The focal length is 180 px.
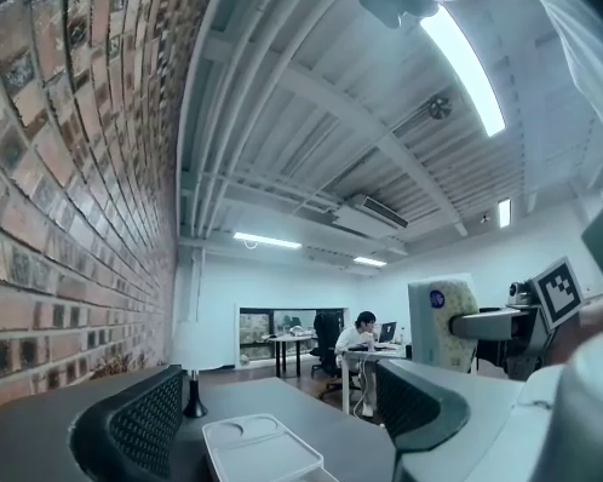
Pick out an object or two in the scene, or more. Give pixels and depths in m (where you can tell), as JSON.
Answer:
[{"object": "lid", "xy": [260, 449]}, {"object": "lifted pack", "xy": [442, 320], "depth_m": 0.191}]

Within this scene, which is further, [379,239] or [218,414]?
[379,239]

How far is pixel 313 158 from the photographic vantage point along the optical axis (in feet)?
7.47

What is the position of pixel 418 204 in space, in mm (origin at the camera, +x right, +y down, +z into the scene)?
(2132, -716, 3152)

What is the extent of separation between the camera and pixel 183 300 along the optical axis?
10.268ft

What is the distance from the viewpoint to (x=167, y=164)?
1.06 metres

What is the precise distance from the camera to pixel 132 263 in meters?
0.62

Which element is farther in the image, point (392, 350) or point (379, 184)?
point (379, 184)

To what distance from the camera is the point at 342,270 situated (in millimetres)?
5326

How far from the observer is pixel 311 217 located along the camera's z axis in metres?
3.06

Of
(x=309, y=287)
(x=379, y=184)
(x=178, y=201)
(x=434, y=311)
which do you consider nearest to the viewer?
(x=434, y=311)

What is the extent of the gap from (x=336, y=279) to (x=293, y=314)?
1.67 metres

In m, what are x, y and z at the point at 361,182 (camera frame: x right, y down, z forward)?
(0.905, -0.893, 2.738)

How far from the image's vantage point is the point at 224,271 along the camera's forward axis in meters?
3.79

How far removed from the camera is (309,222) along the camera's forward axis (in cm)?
306.8

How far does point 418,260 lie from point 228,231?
15.422 feet

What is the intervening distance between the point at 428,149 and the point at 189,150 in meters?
2.88

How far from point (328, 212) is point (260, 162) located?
4.453ft
